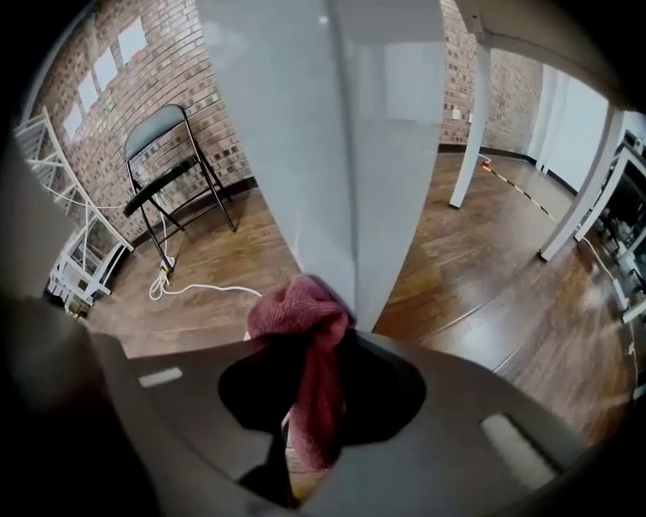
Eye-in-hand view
What distance is pixel (458,201) from the camera at in inches? Format: JSON Answer: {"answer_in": 21.1}
What distance is pixel (329,318) from the camera at in inches? Format: JSON Answer: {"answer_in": 3.9}
What distance is pixel (326,336) from the camera at in inches? Format: JSON Answer: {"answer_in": 3.8}
What distance is the cloth near (303,323) from the camera at in inches? Format: JSON Answer: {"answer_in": 3.8}
What distance is pixel (230,301) from the camera at in inches? Format: JSON Answer: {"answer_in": 16.5}
What distance is pixel (270,318) from the camera at in inches? Format: JSON Answer: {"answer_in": 3.8}
